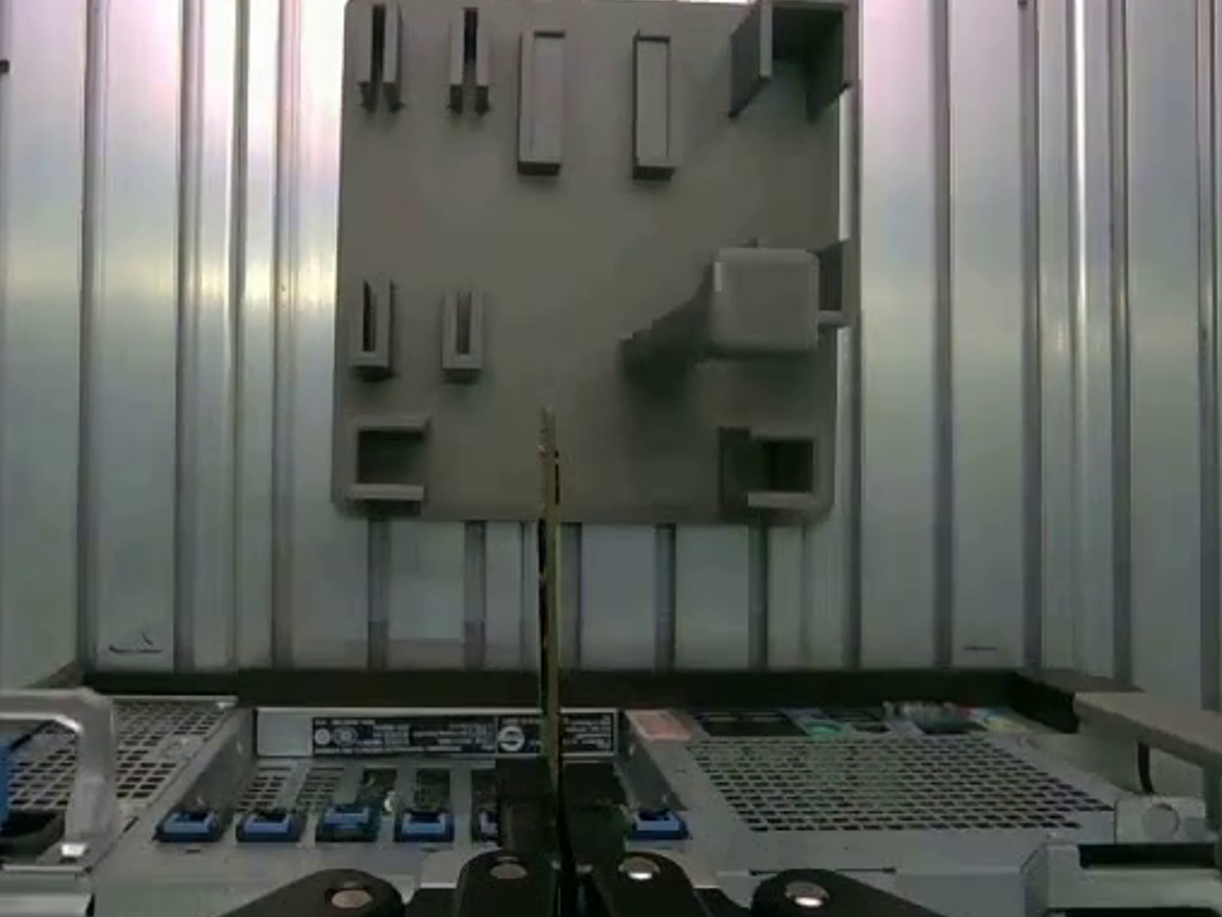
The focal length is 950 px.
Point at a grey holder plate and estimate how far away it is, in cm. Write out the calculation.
Pixel: (571, 167)
Edge pixels: (592, 518), (598, 1)
Size in the image = √((598 − 592)² + (518 − 1)²) = 517 px
True size ≈ 21.4 cm
Depth = focal length × true size ÷ size in the image = 950 × 21.4 ÷ 517 = 39.3 cm
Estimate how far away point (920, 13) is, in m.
0.41
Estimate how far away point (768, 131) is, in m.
0.40
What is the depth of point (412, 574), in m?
0.39
